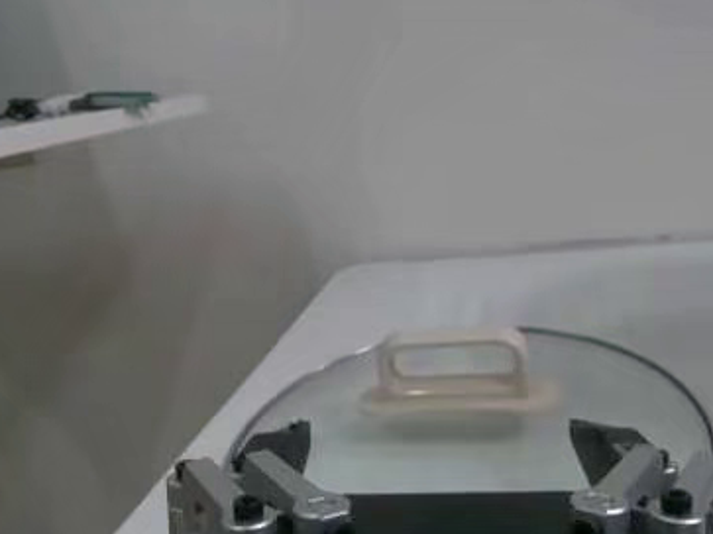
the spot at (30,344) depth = 0.902 meters.
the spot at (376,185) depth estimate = 0.711 meters.
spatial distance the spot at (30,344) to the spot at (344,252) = 0.469 meters.
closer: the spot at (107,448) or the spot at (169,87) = The spot at (169,87).
